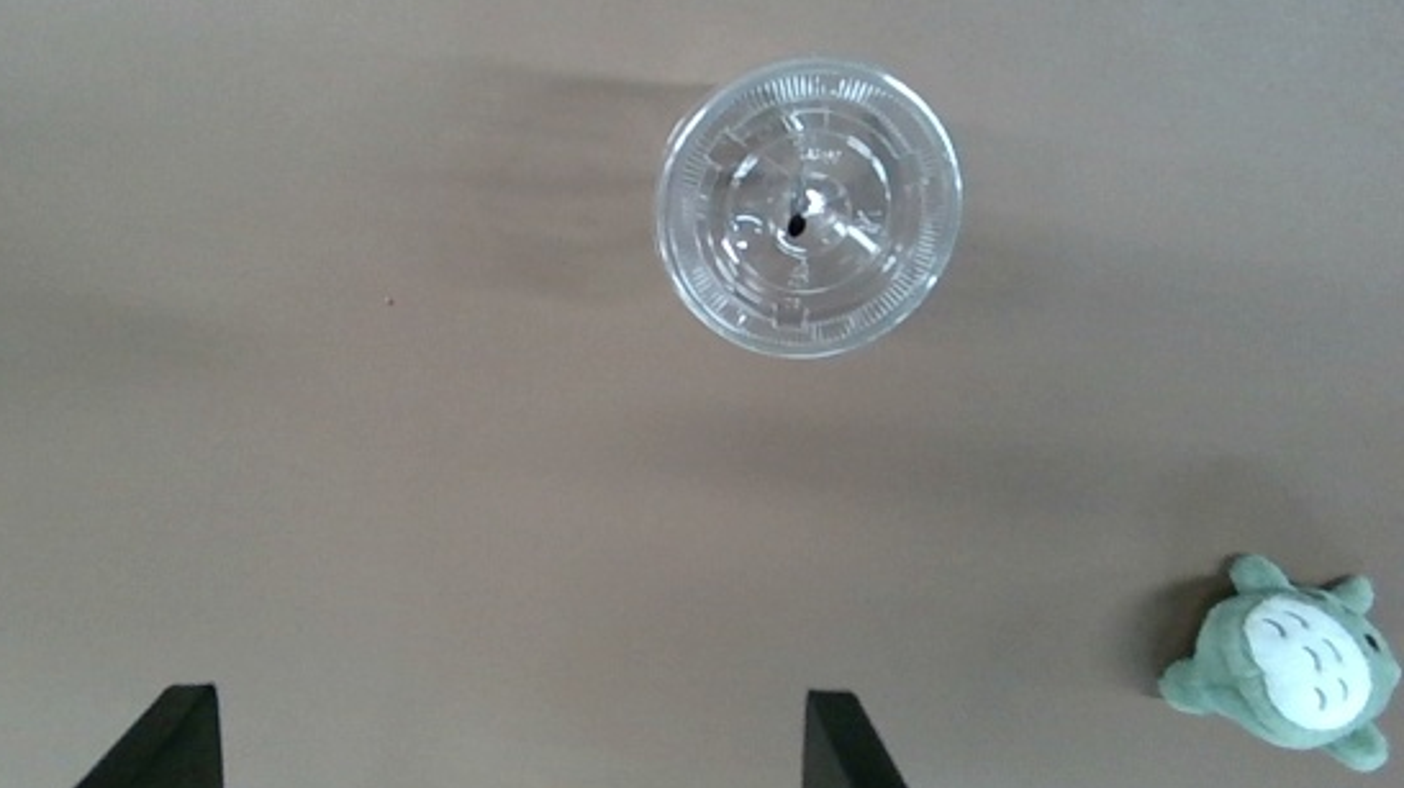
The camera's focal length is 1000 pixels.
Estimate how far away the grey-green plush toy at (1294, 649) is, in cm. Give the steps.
True span ≈ 8.0 cm
Edge pixels: (1266, 741), (1314, 589)
Apparent span = √((1314 − 1266)² + (741 − 589)²) = 159 px
Depth = focal length × true span ÷ apparent span = 1000 × 8.0 ÷ 159 = 50.3 cm
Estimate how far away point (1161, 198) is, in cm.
46.1
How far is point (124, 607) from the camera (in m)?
0.53
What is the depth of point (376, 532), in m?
0.52
